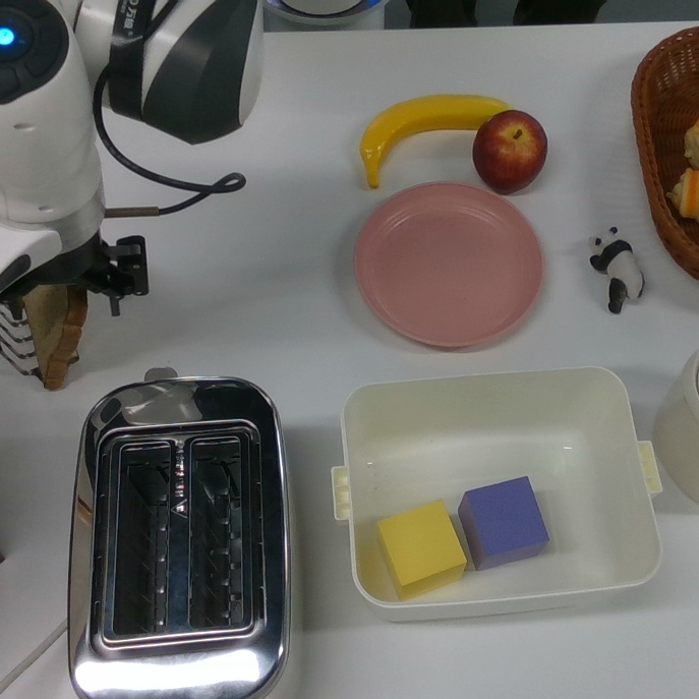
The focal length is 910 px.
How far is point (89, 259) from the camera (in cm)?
70.1
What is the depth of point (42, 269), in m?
0.681
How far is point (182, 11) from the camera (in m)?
0.578
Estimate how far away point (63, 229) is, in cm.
62.7
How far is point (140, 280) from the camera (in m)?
0.772
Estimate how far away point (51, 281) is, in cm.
69.9
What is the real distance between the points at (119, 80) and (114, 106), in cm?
2.8
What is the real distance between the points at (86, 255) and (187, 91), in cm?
17.5
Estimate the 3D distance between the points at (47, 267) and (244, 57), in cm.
22.4
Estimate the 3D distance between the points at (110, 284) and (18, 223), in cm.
16.9
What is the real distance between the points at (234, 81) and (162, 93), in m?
0.047
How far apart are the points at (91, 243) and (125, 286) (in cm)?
10.4
